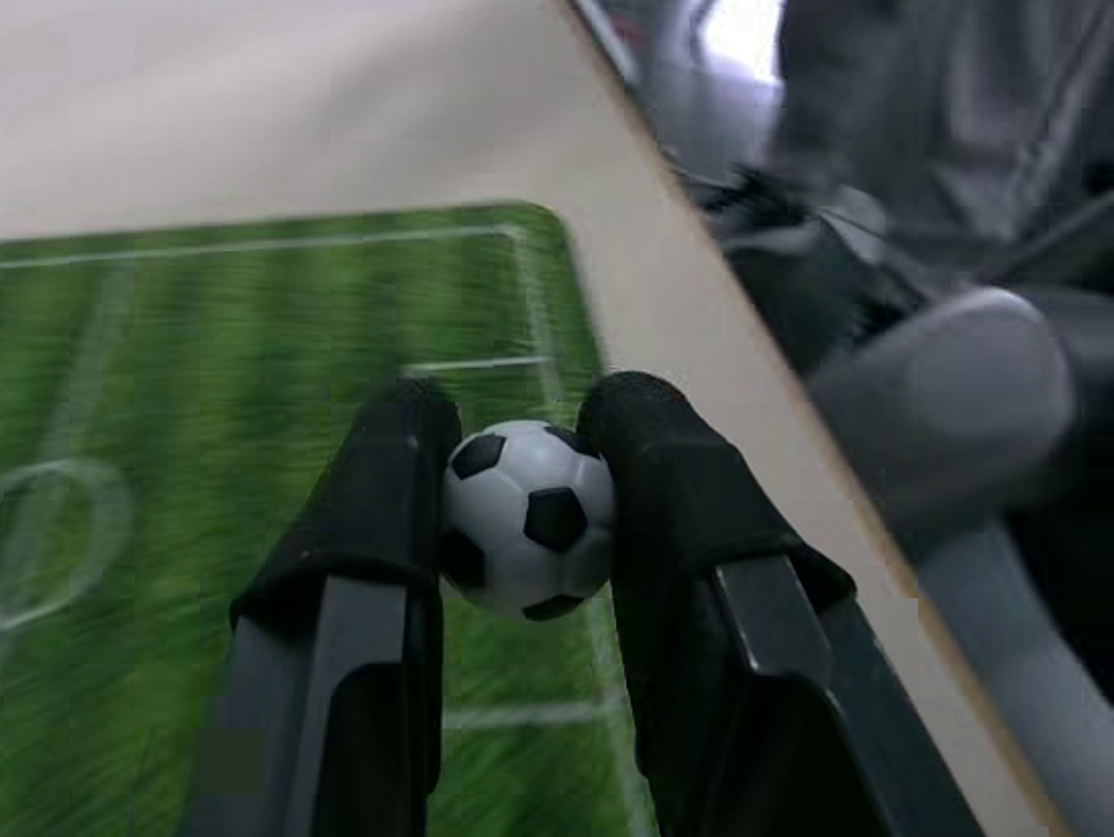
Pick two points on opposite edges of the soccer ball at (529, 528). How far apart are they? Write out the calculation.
True size ≈ 2.1 cm
Edge pixels: (529, 421), (529, 617)
Size in pixels = 617 - 421 = 196 px
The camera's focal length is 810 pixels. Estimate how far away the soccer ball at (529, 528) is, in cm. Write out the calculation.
Depth = focal length · true size / size in pixels = 810 · 2.1 / 196 = 8.7 cm
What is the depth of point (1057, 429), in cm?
29.9
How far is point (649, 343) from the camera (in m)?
0.19
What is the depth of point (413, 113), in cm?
27.6
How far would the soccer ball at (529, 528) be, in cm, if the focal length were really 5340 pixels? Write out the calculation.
Depth = focal length · true size / size in pixels = 5340 · 2.1 / 196 = 57.2 cm
